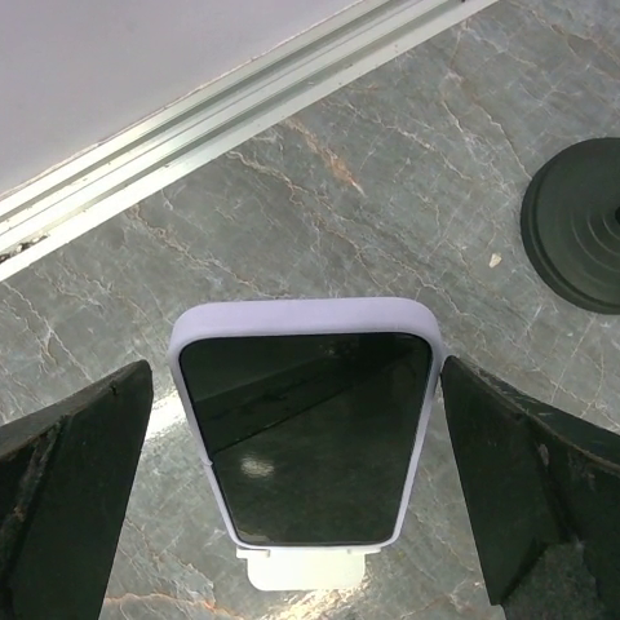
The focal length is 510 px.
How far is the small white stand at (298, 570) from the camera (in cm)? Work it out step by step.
Actual span ≈ 6.6 cm
Edges: (247, 570), (364, 571)
Span in pixels = sqrt((364 - 247)^2 + (571 - 570)^2) = 117 px
Distance = focal length * actual span / span in pixels = 510 * 6.6 / 117 = 28.8 cm
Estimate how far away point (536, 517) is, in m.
0.091
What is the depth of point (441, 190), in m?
0.323
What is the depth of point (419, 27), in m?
0.348
